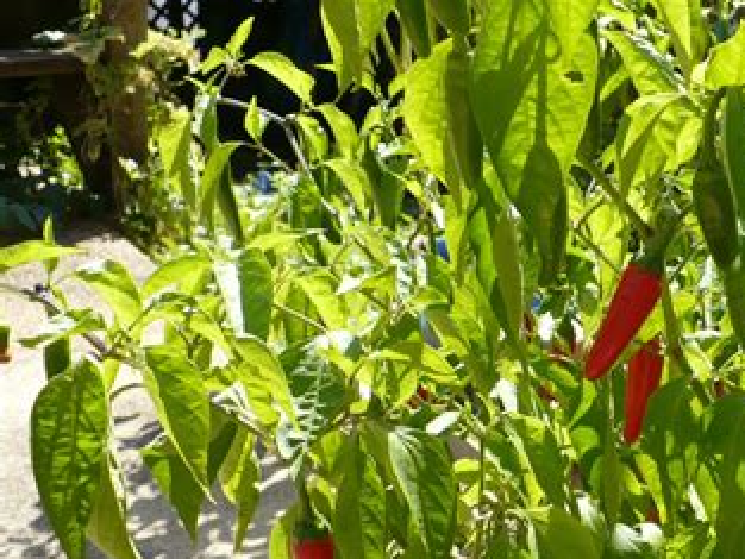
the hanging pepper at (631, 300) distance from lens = 1213 mm
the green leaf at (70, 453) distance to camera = 1138 mm
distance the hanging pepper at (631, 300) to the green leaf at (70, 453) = 288 mm
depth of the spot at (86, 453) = 1138 mm
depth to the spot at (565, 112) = 1035 mm
